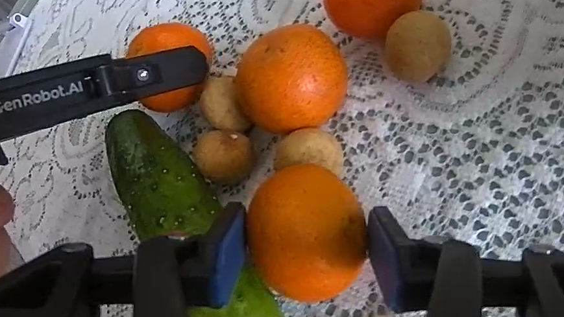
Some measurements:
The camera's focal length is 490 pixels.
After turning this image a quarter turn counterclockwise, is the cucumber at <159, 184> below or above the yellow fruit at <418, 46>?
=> Below
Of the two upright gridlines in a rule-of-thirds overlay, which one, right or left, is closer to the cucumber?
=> Left
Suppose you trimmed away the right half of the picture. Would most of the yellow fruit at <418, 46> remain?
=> No
